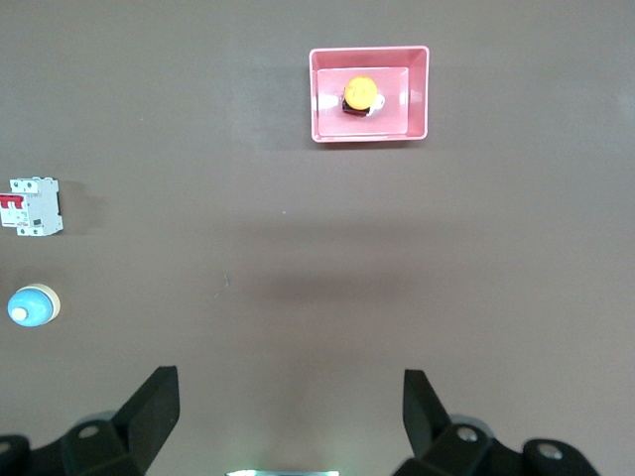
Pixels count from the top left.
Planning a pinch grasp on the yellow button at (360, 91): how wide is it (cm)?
3.9 centimetres.
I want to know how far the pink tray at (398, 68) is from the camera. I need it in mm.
525 millimetres.
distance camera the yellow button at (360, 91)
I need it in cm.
45.4 centimetres.
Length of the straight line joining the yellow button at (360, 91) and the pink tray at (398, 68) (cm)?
11.0 centimetres.
